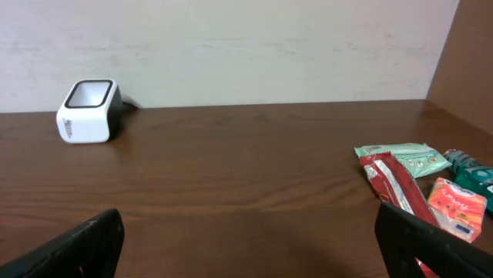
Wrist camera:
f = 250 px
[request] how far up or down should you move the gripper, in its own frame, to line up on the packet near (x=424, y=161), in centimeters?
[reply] 11.6 down
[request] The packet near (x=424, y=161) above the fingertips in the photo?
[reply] yes
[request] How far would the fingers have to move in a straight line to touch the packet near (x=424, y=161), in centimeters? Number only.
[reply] 38.8
